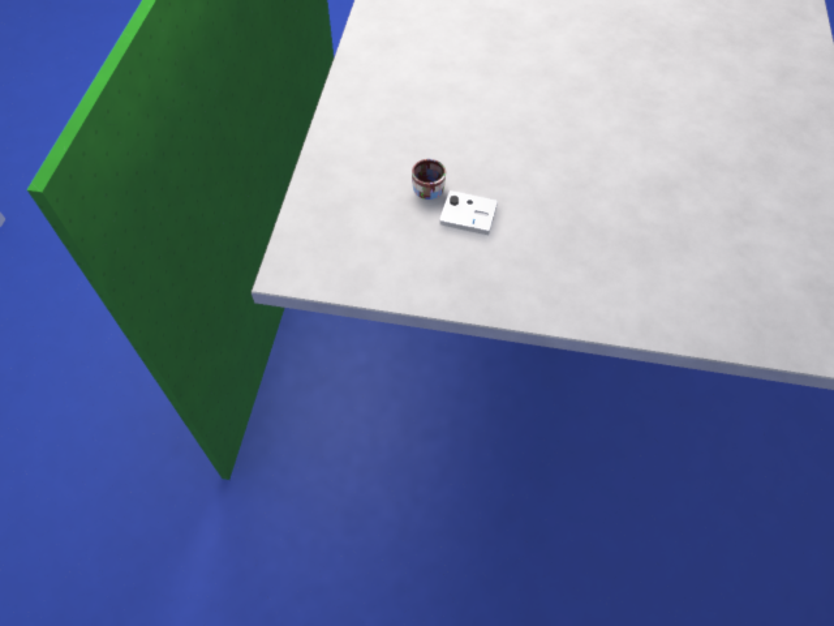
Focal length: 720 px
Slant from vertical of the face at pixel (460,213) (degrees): 90
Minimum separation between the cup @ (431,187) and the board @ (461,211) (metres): 0.01
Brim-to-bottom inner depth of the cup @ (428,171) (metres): 0.03
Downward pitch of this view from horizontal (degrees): 58
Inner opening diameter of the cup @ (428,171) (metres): 0.05
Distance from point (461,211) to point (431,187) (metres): 0.06
